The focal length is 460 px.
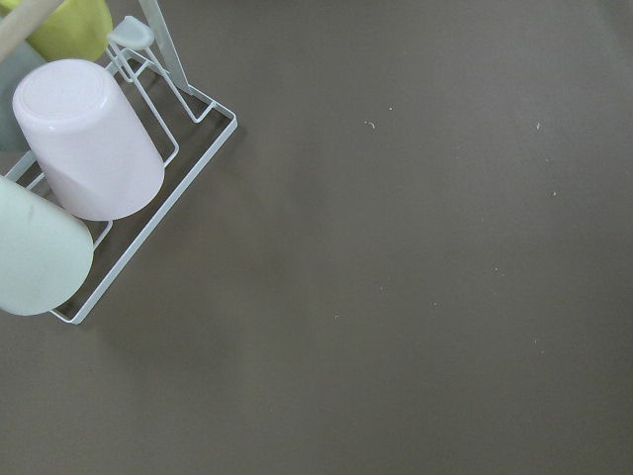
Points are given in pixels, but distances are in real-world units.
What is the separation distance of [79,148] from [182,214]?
5.84 inches

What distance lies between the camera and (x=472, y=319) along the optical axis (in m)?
0.40

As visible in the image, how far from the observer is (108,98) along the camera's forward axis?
0.26 m

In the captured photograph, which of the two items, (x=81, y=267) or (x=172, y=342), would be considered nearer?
(x=81, y=267)

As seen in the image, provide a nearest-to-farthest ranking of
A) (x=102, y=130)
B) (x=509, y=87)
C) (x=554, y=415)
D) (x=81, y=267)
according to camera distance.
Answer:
(x=102, y=130) < (x=81, y=267) < (x=554, y=415) < (x=509, y=87)

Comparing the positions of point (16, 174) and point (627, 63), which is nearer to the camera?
point (16, 174)

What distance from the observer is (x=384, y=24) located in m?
0.47

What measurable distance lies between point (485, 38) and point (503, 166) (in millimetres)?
146

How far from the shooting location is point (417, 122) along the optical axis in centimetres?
44.6

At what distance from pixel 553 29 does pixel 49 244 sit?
51.4 centimetres

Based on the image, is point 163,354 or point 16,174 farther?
point 16,174

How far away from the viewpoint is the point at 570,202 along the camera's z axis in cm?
43.2

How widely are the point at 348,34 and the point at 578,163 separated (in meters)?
0.26

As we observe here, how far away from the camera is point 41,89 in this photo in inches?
10.09

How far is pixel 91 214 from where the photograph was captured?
30.7 centimetres

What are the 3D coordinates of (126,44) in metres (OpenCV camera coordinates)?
(-0.112, -0.115, 0.269)

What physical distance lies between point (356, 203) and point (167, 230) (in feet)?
0.56

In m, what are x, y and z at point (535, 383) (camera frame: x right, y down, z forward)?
(0.183, 0.120, 0.385)

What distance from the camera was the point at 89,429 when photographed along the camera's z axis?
0.36 metres

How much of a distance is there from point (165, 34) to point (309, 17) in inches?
6.69

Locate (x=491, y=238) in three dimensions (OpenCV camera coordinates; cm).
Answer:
(15.8, -0.1, 41.7)

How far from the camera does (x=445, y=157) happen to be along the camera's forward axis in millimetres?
437

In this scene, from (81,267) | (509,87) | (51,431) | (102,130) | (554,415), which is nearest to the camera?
(102,130)
